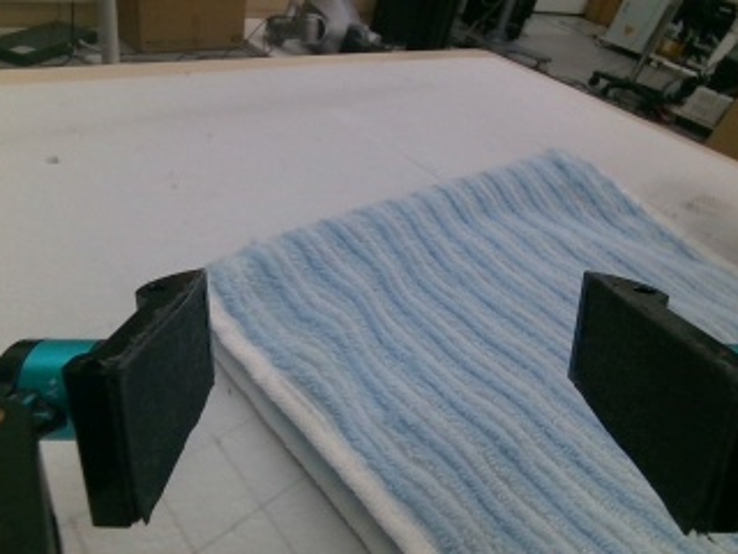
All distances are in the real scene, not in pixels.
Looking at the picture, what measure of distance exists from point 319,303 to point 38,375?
0.433 feet

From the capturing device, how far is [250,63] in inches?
15.63

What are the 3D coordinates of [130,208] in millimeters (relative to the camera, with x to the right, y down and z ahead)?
(-106, -30, 217)

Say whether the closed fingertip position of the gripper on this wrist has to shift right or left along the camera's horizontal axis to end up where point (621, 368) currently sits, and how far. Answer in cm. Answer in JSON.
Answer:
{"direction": "right", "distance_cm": 3.9}

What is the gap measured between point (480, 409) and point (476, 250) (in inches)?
4.00

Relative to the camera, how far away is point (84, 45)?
1.913 metres

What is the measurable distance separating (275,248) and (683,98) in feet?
12.358

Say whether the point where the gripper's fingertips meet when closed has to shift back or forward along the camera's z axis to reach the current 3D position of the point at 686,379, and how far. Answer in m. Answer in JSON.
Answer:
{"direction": "back", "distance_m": 0.041}

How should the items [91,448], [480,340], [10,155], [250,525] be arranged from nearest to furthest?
[91,448], [250,525], [480,340], [10,155]

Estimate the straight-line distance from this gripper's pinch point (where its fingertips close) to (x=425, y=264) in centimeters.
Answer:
12.6

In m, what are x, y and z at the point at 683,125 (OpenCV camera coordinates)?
(1.908, -0.918, 3.121)

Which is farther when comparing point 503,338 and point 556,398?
point 503,338

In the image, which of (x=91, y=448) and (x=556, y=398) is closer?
(x=91, y=448)

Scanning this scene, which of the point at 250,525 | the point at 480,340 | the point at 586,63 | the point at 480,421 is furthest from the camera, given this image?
the point at 586,63

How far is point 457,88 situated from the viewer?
466 mm

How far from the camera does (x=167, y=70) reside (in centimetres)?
34.7

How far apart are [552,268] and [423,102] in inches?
8.46

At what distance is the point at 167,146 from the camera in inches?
10.45

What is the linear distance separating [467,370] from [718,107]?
3562mm

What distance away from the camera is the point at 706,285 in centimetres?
28.2

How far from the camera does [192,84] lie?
1.110 ft

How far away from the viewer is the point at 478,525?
0.141 metres

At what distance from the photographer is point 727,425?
2.56 inches

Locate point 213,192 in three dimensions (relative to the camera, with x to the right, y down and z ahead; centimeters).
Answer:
(-7.7, -4.1, 24.2)

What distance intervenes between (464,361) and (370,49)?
242.8cm

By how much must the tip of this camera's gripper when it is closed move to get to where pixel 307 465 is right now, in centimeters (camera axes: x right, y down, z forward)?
(-2.2, 4.7, 3.0)

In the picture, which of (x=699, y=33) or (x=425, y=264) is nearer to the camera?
(x=425, y=264)
